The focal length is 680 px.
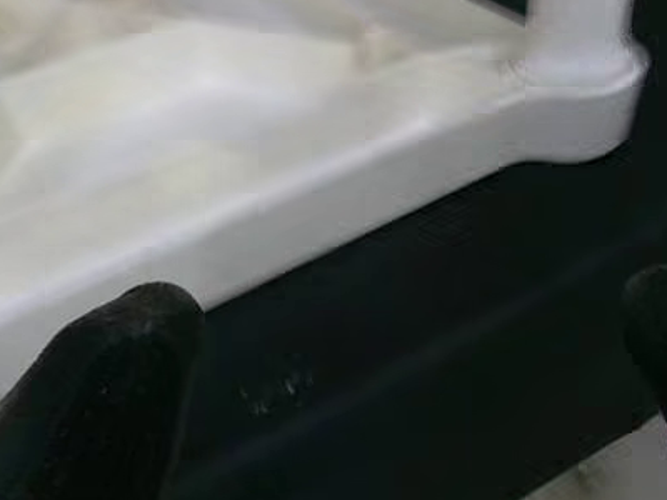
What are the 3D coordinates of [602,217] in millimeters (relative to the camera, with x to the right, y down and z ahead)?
(98, -12, 240)

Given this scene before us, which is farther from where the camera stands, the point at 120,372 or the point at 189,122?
the point at 189,122

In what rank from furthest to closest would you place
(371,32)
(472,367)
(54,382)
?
(371,32), (472,367), (54,382)

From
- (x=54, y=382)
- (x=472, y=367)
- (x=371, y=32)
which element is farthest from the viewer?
(x=371, y=32)

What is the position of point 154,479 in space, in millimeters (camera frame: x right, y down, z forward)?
(-21, 26, 81)

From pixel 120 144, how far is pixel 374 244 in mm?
152

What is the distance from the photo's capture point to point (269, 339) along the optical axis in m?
0.226

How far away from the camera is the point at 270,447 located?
0.658 ft

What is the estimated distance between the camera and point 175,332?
0.298 ft

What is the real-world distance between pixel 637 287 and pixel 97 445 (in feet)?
0.241

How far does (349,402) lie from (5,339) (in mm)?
103

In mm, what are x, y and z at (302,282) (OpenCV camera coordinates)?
(-10, 11, 243)

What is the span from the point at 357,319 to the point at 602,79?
0.128 m

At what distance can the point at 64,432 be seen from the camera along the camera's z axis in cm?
6.7

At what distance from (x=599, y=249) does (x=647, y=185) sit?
0.141 ft

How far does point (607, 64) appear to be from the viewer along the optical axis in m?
0.243

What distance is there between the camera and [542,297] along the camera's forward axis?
0.727 ft

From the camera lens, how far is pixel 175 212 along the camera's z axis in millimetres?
226

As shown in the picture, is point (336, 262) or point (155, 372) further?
point (336, 262)

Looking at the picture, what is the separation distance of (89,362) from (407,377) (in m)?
0.145

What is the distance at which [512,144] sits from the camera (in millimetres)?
257

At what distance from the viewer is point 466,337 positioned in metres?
0.215

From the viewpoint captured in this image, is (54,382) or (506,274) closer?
(54,382)
